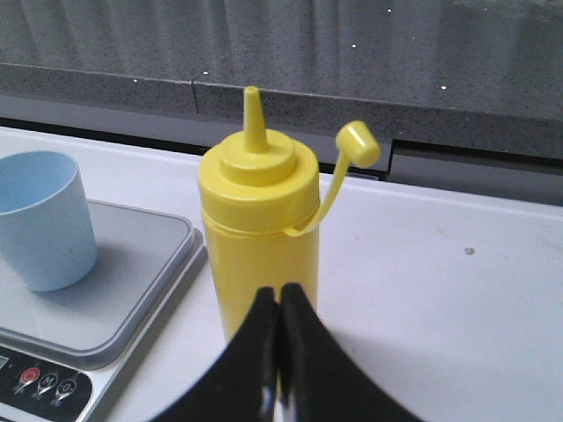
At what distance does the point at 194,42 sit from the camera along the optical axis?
596 millimetres

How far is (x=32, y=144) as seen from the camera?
1.892 feet

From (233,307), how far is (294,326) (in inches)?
6.36

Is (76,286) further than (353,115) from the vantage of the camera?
No

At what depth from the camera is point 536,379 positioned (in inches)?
11.53

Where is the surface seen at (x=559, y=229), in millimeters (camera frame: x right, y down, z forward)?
(263, 27, 411)

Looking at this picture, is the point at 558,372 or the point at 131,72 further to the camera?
the point at 131,72

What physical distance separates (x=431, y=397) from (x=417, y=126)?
250 millimetres

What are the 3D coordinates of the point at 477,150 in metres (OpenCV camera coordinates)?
(0.207, -0.052, 0.455)

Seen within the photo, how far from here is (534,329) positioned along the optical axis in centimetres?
32.5

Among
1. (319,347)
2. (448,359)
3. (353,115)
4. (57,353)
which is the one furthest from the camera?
(353,115)

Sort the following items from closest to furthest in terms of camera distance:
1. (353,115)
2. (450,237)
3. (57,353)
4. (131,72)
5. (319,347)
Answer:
(319,347) < (57,353) < (450,237) < (353,115) < (131,72)

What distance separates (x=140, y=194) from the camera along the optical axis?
479mm

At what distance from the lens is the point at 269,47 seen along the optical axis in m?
0.57

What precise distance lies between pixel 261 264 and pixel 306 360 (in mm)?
138

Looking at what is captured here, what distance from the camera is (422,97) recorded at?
43.2 cm

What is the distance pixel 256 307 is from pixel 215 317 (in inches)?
9.87

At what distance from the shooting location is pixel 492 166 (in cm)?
45.0

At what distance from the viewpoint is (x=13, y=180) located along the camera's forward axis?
0.31m

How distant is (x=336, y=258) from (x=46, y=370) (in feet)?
0.78

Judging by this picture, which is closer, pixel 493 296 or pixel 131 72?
pixel 493 296

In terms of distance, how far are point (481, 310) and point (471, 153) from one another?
0.606 feet

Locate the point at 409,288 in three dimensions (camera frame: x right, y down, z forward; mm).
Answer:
(108, 73, 359)
